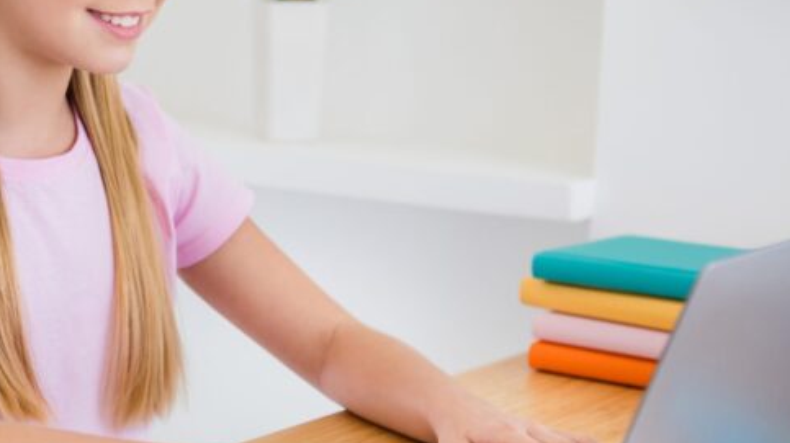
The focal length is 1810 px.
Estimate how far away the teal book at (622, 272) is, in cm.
163.1
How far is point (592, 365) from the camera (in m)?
1.61
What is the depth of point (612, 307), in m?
1.60
